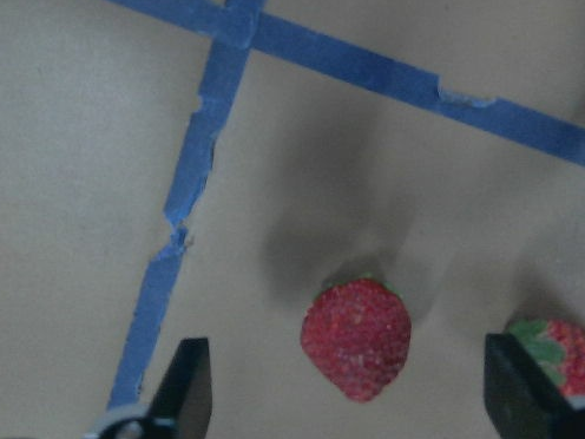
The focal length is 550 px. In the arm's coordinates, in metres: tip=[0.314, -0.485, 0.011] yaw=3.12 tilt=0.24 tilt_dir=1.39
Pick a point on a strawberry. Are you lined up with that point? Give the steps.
Strawberry: at (357, 326)
Where the gripper would land: (345, 357)
Gap right in the image: about 0.004 m
Gap up in the image: about 0.017 m
Image right, in the arm's axes = (cos(yaw), sin(yaw)) = (cos(3.12), sin(3.12)) = (-1.000, 0.022)
Image up, in the arm's axes = (-sin(yaw), cos(yaw)) = (-0.022, -1.000)
Move = gap right * image right + gap up * image up = 0.004 * (-1.000, 0.022) + 0.017 * (-0.022, -1.000) = (-0.004, -0.017) m
Goal = tip + move = (0.314, -0.485) + (-0.004, -0.017) = (0.310, -0.502) m
Length of the move = sqrt((-0.004)^2 + (-0.017)^2) = 0.017 m
Lined up (within 0.02 m)? 0.017 < 0.02, so yes
